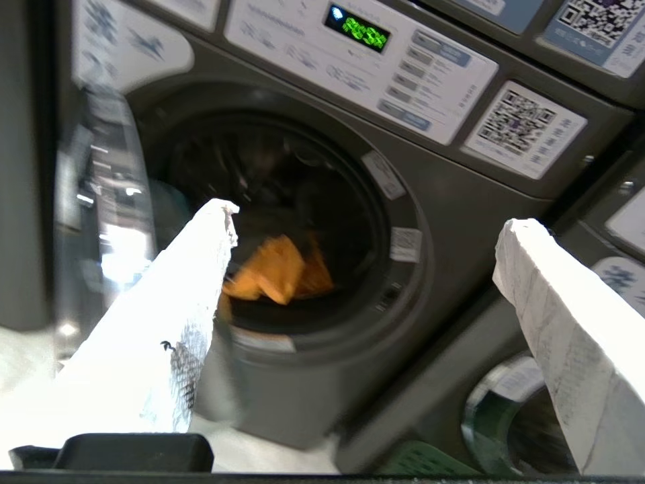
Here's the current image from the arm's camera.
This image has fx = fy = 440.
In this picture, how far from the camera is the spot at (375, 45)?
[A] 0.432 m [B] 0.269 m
[A]
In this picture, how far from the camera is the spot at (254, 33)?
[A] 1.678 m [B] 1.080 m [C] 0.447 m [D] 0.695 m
[C]
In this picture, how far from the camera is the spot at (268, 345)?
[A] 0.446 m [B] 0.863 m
[B]
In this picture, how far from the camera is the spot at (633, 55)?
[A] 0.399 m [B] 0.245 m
[A]
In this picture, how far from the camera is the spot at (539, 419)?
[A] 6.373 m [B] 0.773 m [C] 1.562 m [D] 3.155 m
[B]
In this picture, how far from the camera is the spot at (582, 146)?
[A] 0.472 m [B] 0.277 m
[A]
